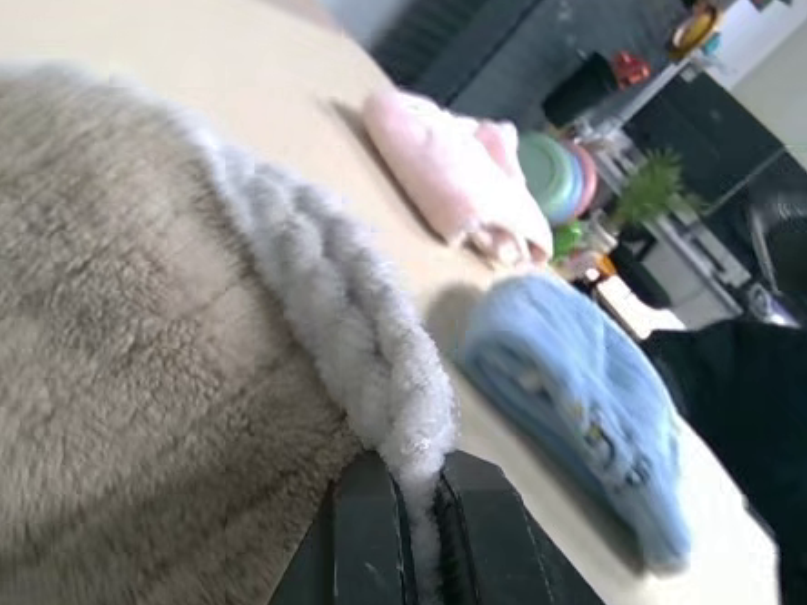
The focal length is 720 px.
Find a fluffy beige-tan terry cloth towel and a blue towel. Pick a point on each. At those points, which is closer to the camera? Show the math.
Fluffy beige-tan terry cloth towel: at (80, 353), depth ≈ 9.4 cm
Blue towel: at (553, 362), depth ≈ 34.4 cm
Compare the depths: 9.4 < 34.4
Answer: fluffy beige-tan terry cloth towel
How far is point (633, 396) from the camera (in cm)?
39.6
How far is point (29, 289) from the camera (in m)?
0.095
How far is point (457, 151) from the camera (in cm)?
49.1
